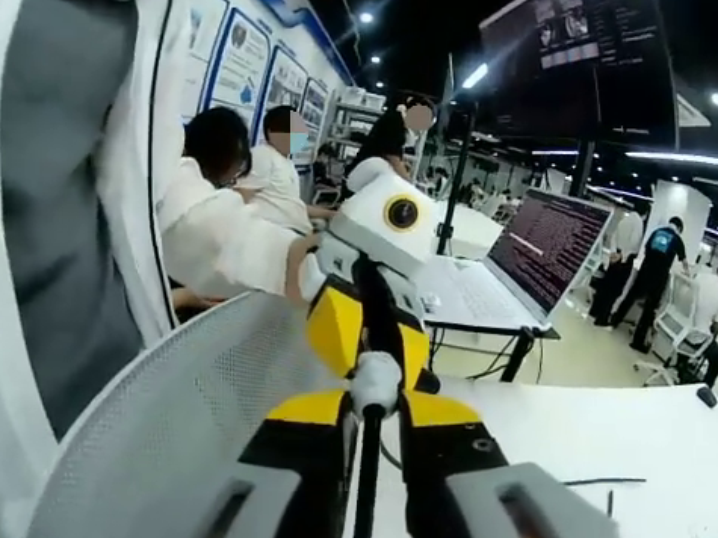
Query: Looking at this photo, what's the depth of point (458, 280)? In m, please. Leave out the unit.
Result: 0.669
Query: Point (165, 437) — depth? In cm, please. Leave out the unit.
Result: 16.4
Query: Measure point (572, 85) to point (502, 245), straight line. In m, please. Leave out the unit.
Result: 0.436
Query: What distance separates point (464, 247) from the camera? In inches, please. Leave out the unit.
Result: 72.0
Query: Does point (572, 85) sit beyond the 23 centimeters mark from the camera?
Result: Yes
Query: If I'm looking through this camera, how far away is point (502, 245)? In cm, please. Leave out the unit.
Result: 75.6
